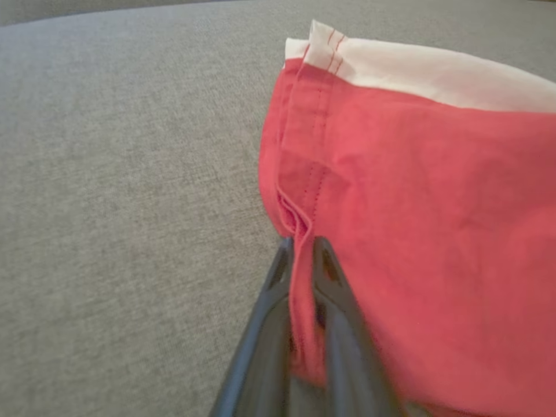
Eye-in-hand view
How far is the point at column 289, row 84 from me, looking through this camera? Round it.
About 13 centimetres from the camera.
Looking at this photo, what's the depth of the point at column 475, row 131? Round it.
Somewhere near 11 centimetres.
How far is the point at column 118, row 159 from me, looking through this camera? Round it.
It's 12 centimetres away.
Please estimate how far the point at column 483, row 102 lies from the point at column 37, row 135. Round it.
The distance is about 20 centimetres.
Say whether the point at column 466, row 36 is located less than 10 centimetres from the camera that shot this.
no
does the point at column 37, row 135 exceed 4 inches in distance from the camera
yes
